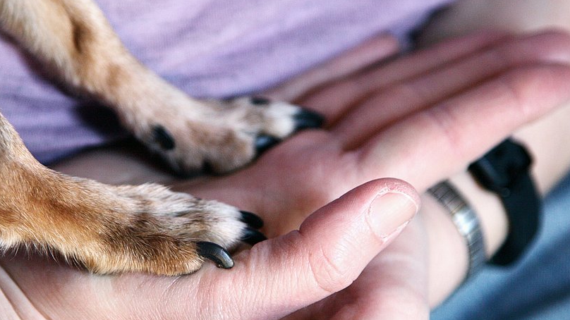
Not the length, the width: how wide is the black watch strap? Reply in plain English. -> roughly 1.8 centimetres
